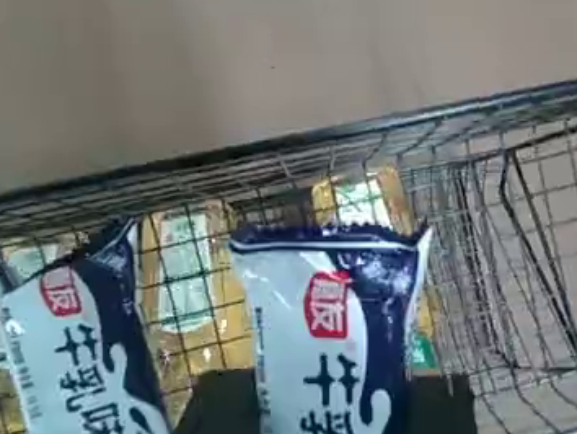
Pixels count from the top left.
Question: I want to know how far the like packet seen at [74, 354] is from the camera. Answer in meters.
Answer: about 0.21 meters

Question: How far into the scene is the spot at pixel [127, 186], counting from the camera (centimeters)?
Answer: about 15 centimeters

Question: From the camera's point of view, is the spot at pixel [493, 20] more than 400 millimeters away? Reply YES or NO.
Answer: YES

